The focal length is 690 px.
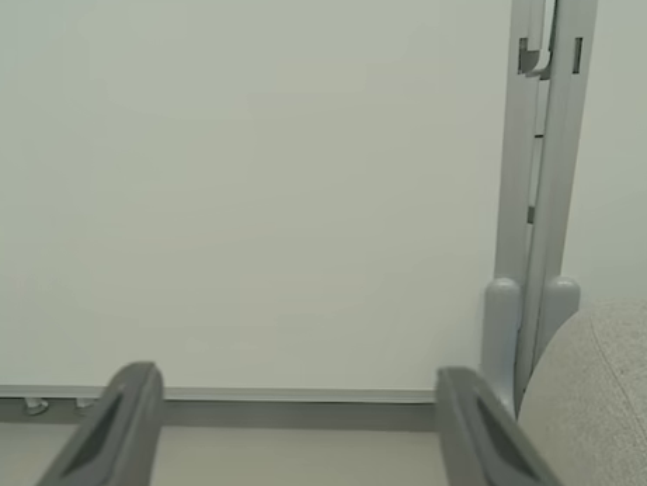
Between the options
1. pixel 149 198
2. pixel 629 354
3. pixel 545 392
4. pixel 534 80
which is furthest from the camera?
pixel 149 198

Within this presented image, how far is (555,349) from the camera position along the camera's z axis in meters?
0.567

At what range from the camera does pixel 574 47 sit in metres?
0.745

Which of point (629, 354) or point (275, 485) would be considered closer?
point (629, 354)

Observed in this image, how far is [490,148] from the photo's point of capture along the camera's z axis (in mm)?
786

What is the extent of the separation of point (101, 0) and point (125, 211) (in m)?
0.237

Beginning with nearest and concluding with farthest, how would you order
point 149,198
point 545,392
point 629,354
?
point 629,354 < point 545,392 < point 149,198

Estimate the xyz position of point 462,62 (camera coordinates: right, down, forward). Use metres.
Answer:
(0.143, -0.186, 0.758)

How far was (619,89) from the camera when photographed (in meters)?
0.754

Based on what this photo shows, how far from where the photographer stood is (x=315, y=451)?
90.0cm

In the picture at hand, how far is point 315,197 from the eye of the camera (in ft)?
2.687

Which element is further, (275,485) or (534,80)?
(275,485)

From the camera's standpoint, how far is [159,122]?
2.629 ft

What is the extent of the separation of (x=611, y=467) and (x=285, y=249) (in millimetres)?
506

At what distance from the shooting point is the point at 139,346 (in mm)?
905

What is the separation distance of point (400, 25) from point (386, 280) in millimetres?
286

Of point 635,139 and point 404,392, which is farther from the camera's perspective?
point 404,392

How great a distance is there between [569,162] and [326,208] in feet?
0.885

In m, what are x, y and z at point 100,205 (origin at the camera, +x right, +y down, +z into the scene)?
(-0.276, -0.045, 0.841)

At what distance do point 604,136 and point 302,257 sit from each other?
0.356m

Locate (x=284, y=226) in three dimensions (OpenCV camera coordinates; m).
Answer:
(-0.048, -0.018, 0.834)

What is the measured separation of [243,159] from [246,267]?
0.135 m

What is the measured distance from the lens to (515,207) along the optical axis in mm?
806
